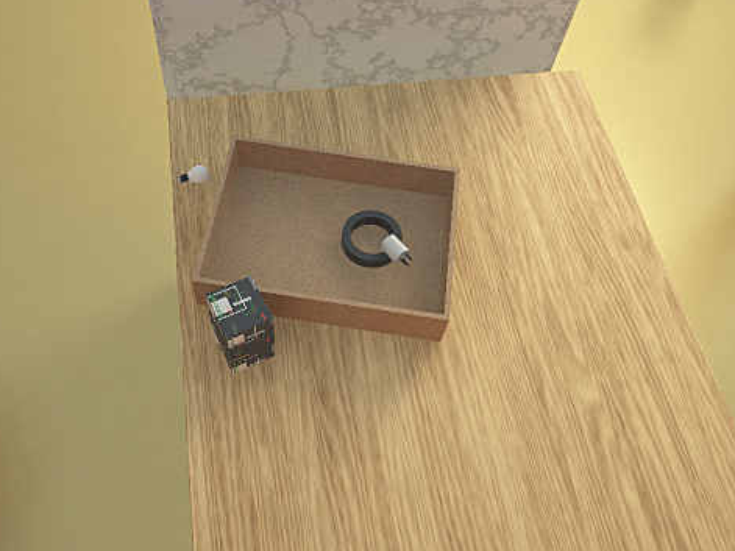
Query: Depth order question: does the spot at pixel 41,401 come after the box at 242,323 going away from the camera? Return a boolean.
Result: true
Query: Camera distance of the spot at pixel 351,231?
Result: ~1.30 metres
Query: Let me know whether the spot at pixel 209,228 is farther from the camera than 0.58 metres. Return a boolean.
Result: true
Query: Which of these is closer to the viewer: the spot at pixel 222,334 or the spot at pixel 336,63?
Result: the spot at pixel 222,334
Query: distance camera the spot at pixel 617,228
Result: ~1.37 metres
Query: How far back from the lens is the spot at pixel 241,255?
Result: ~1.26 metres
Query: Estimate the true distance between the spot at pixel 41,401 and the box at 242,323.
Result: ~1.16 metres
